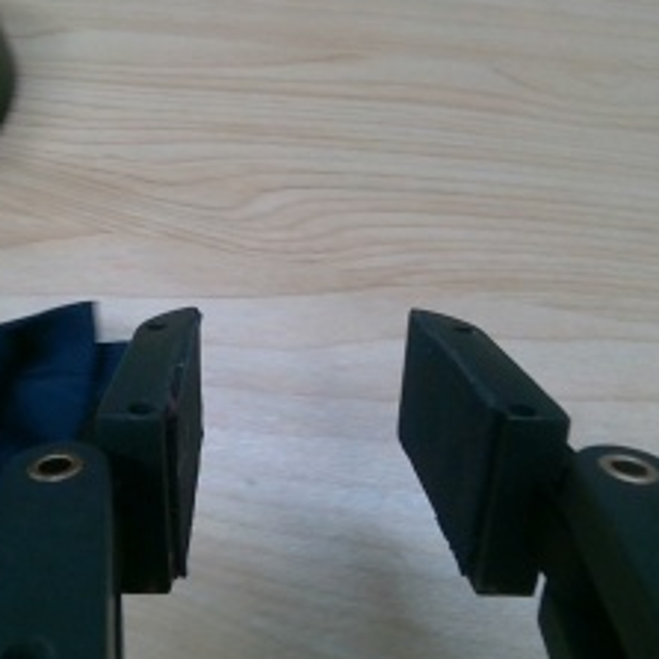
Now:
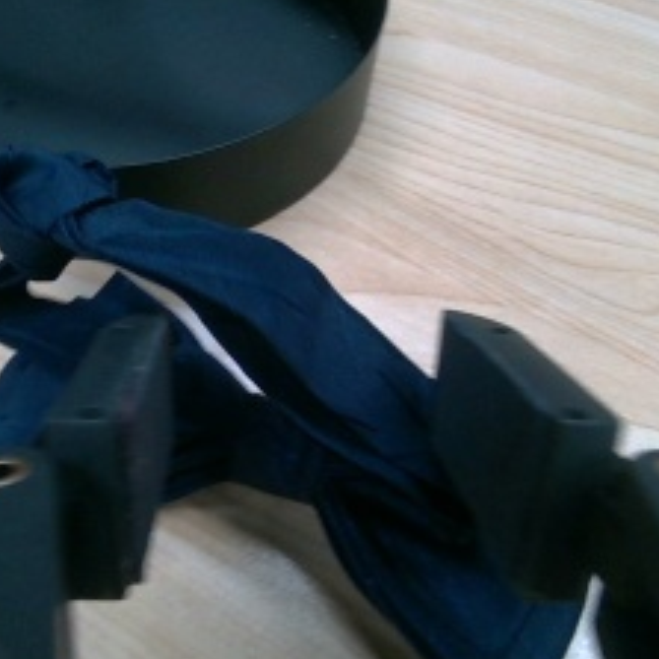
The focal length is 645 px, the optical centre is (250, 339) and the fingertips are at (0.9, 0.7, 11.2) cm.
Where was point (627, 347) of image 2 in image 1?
[210, 238]
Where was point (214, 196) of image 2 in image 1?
out of view
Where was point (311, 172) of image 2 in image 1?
out of view
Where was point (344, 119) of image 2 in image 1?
out of view
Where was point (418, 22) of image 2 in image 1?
[73, 18]
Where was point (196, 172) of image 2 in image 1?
out of view
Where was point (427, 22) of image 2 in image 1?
[81, 16]
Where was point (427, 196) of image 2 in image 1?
[57, 160]
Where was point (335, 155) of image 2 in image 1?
out of view
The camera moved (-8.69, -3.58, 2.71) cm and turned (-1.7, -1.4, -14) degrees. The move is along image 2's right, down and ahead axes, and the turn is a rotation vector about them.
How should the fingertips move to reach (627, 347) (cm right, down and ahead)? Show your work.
Same point in image 1: (210, 238)
Lens distortion: small
Corrected for the turn = (210, 238) rotated by (1.7, 1.4, 14) degrees = (254, 214)
Disparity in x = 254 − 627 = -373 px
Pixels from centre = 254 − 250 = 4 px
Depth = (focal length × move right − pixels from centre × move ahead) / disparity = (645 × (-8.69) − 4 × 2.71) / (-373) = (-5605.05 − 10.84) / (-373) = -5615.89 / (-373) = 15.1 cm
Right of the camera = (x − centre x) × depth / focal length = (627 − 250) × 15.1 / 645 = 8.8 cm
Down from the camera = (y − centre y) × depth / focal length = (347 − 339) × 15.1 / 645 = 0.2 cm
Offset = (right, down, depth) − fingertips = (8.8, 0.2, 15.1) − (0.9, 0.7, 11.2) = (7.9, -0.5, 3.9) cm
Between the fingers? no
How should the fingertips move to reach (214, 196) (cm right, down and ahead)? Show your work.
Same point in image 1: out of view, so can't triangulate
Depth ≈ 14.8 cm
Right of the camera = (x − centre x) × depth / focal length = (214 − 250) × 14.8 / 645 = -0.8 cm
Down from the camera = (y − centre y) × depth / focal length = (196 − 339) × 14.8 / 645 = -3.3 cm
Offset = (right, down, depth) − fingertips = (-0.8, -3.3, 14.8) − (0.9, 0.7, 11.2) = (-1.7, -4.0, 3.6) cm
Between the fingers? no
